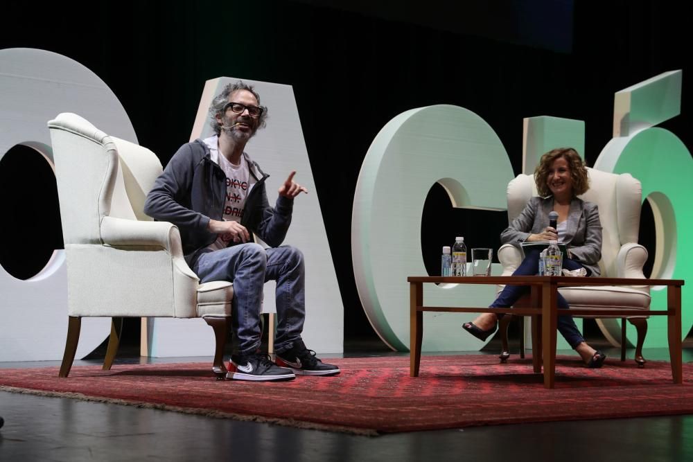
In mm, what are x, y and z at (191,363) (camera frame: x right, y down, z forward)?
(-696, 598, 4172)

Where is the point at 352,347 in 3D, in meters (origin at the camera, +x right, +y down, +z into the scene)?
(0.04, 0.74, 5.92)

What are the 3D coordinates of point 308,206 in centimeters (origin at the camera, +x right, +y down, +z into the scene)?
(-22, -14, 533)

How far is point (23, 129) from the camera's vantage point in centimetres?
455

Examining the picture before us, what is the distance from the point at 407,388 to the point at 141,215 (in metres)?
1.37

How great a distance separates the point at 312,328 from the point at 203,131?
128 centimetres

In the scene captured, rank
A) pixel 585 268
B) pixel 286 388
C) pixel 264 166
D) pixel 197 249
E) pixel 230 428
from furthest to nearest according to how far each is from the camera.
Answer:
pixel 264 166
pixel 585 268
pixel 197 249
pixel 286 388
pixel 230 428

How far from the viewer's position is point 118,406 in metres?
2.51

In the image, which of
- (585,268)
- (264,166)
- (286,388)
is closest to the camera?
(286,388)

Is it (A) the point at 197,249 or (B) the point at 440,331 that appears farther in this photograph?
(B) the point at 440,331

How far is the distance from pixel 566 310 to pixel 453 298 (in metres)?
2.46

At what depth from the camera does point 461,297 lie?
229 inches

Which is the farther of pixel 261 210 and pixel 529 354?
pixel 529 354

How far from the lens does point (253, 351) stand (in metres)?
3.26

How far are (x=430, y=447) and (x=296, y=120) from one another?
12.1 ft

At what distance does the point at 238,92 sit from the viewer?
3615 millimetres

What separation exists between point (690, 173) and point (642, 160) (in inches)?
23.3

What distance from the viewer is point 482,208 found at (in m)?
5.91

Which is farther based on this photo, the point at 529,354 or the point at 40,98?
the point at 529,354

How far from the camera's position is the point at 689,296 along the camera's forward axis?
6684 millimetres

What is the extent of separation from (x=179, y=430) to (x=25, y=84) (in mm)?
3012

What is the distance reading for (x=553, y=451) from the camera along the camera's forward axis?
1.85 meters

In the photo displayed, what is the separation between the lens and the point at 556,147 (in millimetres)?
6098
